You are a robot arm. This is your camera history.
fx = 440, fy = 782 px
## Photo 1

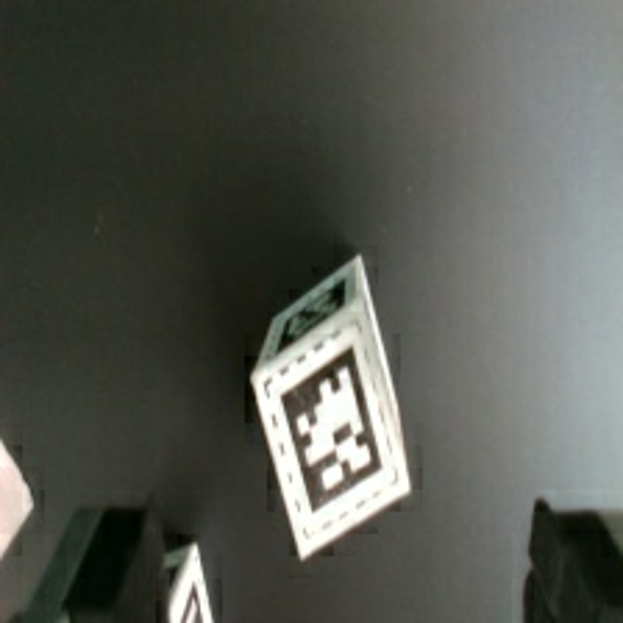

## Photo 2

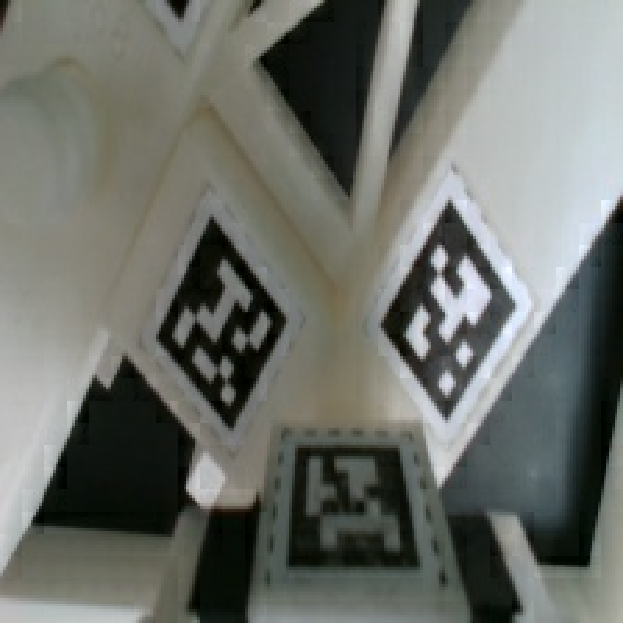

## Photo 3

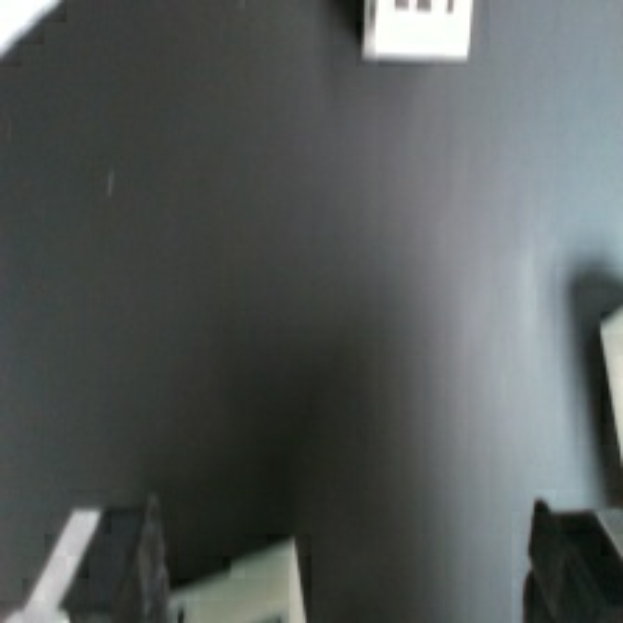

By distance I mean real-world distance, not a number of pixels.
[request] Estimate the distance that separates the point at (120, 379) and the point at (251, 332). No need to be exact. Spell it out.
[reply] Six centimetres
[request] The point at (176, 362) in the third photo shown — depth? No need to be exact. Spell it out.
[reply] Nineteen centimetres
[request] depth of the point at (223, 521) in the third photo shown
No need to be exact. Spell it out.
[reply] Twenty centimetres
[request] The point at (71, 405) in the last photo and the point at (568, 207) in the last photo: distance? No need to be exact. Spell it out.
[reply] Twenty-two centimetres
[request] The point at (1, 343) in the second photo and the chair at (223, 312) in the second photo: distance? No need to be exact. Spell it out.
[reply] Five centimetres
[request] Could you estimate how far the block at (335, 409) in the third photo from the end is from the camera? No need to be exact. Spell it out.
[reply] Eleven centimetres
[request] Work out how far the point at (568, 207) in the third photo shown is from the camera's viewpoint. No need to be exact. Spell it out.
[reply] Nineteen centimetres
